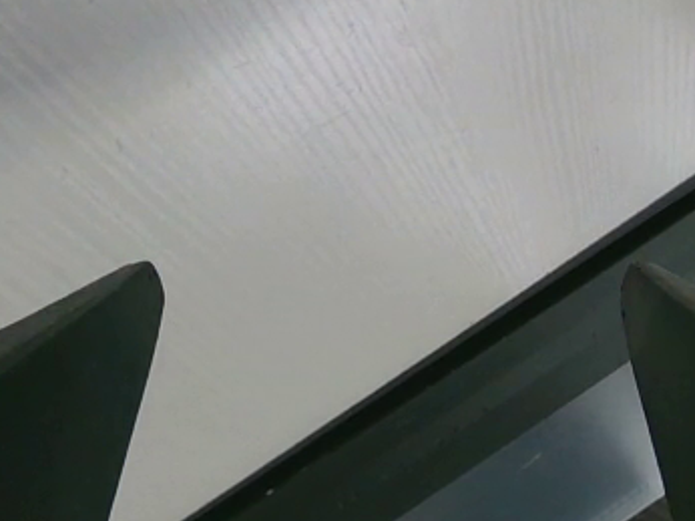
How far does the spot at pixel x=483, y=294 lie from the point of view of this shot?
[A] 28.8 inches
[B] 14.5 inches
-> [B] 14.5 inches
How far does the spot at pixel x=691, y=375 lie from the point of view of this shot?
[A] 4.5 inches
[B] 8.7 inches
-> [A] 4.5 inches
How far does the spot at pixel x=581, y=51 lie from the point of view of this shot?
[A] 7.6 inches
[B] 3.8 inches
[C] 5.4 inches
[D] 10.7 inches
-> [D] 10.7 inches
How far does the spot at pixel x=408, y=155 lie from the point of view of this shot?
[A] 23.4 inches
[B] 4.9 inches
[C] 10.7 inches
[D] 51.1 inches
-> [C] 10.7 inches
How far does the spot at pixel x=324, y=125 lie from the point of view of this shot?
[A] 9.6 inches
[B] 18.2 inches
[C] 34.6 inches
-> [A] 9.6 inches
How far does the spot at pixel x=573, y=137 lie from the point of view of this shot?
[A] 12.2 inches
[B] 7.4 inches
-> [A] 12.2 inches
